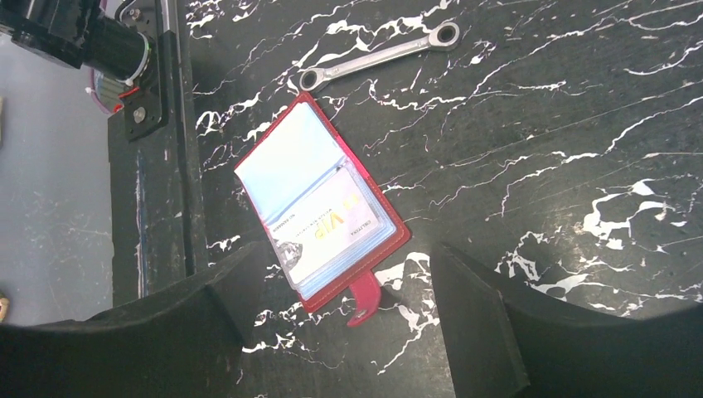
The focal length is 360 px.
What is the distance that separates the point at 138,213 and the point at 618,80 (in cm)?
45.7

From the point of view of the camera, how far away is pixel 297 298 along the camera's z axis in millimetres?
294

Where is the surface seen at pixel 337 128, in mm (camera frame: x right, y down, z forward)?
(-12, -62, 301)

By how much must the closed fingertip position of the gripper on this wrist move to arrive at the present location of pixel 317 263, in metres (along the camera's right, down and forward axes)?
(-0.025, 0.028, 0.128)

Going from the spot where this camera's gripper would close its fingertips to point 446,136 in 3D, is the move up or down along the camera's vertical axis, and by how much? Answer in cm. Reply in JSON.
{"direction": "up", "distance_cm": 6.6}

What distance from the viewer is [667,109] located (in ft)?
0.652

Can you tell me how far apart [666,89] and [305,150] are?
23.8 cm

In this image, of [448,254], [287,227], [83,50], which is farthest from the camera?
[83,50]

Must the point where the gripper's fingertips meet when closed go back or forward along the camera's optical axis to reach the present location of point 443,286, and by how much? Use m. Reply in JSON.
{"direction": "back", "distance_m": 0.023}

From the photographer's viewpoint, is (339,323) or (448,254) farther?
(339,323)

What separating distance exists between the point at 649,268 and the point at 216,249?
329mm

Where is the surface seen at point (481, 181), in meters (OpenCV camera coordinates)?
(0.086, -0.014, 0.240)

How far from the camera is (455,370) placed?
0.115m

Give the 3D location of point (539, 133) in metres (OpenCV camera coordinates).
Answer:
(0.119, -0.044, 0.228)

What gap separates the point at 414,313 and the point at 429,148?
11.7cm

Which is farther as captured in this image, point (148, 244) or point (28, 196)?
point (28, 196)

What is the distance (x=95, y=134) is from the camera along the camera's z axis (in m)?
0.484

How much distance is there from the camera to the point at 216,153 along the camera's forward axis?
0.364 metres

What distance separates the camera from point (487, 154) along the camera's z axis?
241mm

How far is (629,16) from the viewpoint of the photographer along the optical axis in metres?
0.214

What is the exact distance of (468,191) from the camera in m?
0.243

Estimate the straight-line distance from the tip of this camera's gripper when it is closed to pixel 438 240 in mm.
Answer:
116

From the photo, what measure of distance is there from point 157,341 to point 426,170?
0.717 ft

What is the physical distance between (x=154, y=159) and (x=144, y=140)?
1.35 inches

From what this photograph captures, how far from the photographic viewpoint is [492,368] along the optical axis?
0.084 m

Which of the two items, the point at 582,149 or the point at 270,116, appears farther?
the point at 270,116

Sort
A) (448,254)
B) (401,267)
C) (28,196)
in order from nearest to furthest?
(448,254)
(401,267)
(28,196)
